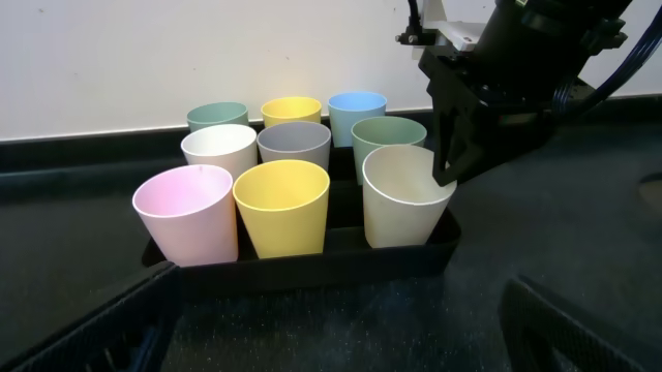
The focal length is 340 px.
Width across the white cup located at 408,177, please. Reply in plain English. Around 6.8cm across.
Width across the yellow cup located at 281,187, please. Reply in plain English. Around 6.5cm across.
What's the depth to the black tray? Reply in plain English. 26.5cm from the camera.
